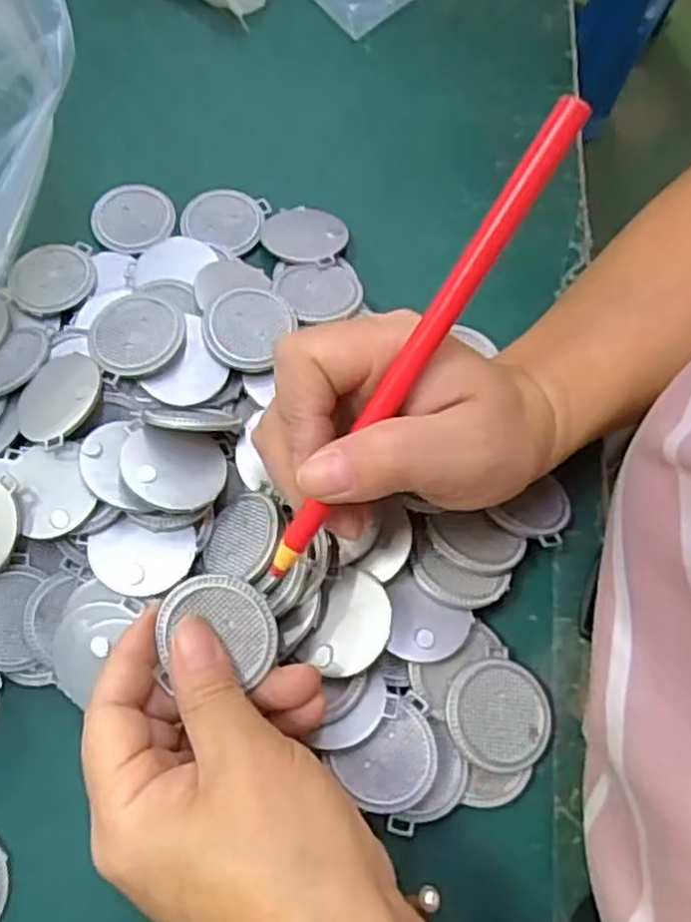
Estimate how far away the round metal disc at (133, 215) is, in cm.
36.4
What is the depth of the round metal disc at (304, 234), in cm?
35.5
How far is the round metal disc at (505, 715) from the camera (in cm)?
27.5
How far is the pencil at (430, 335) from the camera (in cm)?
22.1
